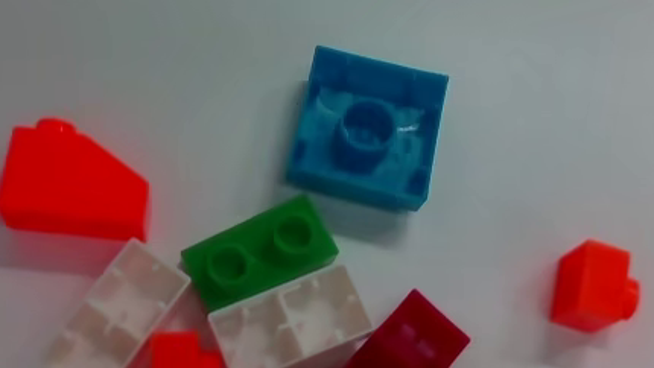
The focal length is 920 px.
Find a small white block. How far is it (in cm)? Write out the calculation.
Location: (130, 300)
Edges: (84, 301), (141, 344)
Apparent size = √((141 - 84)² + (344 - 301)²) = 71 px
Real size ≈ 1.4 cm
Depth = focal length × real size / apparent size = 920 × 1.4 / 71 = 18.1 cm
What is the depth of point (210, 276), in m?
0.190
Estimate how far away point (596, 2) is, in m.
0.232
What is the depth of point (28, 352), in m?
0.194
